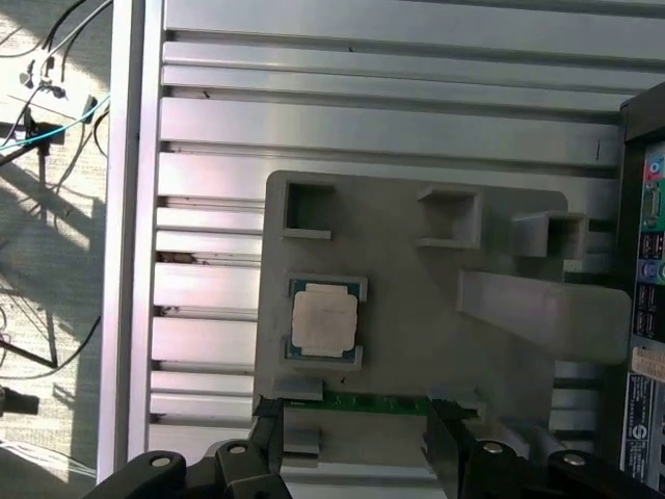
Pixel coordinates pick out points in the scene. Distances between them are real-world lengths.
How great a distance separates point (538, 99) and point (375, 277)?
0.177m

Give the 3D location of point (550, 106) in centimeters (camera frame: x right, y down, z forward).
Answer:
(16.1, -10.9, 29.8)

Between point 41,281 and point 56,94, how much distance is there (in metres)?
0.511

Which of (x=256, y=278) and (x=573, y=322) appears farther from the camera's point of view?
(x=256, y=278)

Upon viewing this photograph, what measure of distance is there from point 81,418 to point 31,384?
0.168 meters

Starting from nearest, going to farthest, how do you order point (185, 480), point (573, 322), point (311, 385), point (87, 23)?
1. point (185, 480)
2. point (573, 322)
3. point (311, 385)
4. point (87, 23)

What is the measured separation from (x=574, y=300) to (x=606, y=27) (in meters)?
0.255

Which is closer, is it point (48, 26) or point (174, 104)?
point (174, 104)

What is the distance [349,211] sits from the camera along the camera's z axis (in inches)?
11.47

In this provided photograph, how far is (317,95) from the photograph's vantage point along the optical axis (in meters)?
0.296

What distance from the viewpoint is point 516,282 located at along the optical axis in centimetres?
20.6

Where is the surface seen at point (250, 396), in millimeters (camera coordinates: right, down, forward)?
(-59, 103, 301)

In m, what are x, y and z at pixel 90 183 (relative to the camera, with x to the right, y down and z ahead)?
(-0.660, -0.199, 1.123)

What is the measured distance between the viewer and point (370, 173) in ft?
0.977

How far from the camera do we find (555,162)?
0.983 feet

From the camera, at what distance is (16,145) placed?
1.067 metres

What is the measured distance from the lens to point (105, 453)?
298 mm

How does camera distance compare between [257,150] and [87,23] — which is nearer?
[257,150]

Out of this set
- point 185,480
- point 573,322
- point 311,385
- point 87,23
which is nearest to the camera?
point 185,480

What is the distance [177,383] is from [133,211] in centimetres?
12.9

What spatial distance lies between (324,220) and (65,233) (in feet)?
3.630

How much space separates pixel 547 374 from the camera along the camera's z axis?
0.299 m

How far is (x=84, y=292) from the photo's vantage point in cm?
113.1
